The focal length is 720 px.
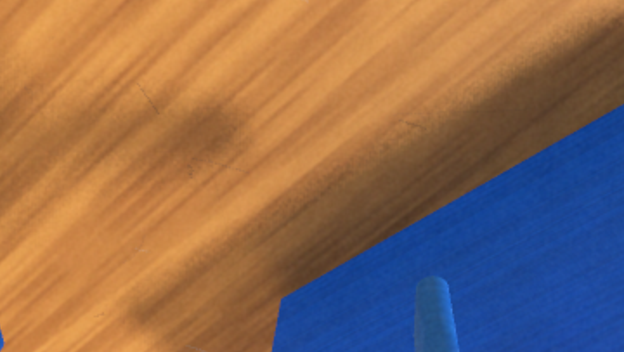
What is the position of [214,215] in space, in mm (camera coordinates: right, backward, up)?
(-28, -215, -11)

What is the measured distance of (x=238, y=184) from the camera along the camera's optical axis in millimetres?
209

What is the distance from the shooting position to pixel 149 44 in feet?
0.63

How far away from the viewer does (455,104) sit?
19.2cm

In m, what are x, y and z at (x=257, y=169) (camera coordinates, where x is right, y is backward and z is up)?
(-0.015, -0.206, 0.002)

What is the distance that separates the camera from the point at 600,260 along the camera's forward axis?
0.15 meters

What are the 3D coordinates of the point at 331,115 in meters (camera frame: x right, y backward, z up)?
(0.005, -0.197, 0.016)

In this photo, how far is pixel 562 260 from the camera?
0.16 meters

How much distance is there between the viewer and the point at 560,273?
15.4 centimetres

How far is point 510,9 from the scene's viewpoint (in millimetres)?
178

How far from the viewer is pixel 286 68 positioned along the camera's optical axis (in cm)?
19.1

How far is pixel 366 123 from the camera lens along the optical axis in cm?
19.7
